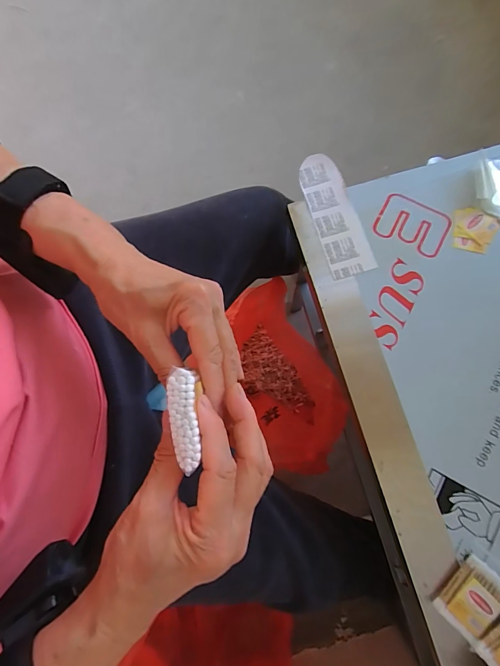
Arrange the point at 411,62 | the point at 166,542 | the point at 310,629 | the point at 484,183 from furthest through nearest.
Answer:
the point at 411,62
the point at 310,629
the point at 484,183
the point at 166,542

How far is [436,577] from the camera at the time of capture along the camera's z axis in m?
0.408

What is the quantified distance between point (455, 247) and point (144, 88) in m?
1.049

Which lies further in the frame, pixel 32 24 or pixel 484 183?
pixel 32 24

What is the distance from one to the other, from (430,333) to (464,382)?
7.1 cm

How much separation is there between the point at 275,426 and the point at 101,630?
572 millimetres

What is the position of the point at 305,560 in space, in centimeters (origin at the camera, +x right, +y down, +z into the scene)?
(6.7, 27.5, 43.7)

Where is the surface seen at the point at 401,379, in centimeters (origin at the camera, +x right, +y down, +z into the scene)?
(19.2, 5.9, 45.5)

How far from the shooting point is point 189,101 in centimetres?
105.4

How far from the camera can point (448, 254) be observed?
1.560 feet

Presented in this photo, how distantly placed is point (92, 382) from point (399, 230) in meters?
0.426

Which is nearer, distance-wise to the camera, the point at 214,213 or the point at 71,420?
the point at 71,420

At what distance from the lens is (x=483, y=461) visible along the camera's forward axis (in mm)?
425

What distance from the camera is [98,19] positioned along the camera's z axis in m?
1.296

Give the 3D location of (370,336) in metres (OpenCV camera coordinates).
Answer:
(0.154, 0.004, 0.458)

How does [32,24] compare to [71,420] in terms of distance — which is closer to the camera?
[71,420]

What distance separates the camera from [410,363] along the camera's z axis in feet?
1.496

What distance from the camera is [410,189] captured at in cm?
49.6

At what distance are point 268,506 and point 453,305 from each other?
0.353 m

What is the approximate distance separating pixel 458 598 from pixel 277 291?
0.523m

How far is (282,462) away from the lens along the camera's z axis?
27.95 inches

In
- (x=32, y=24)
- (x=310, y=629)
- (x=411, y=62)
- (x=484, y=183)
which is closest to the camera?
(x=484, y=183)

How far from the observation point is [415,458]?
1.400 ft
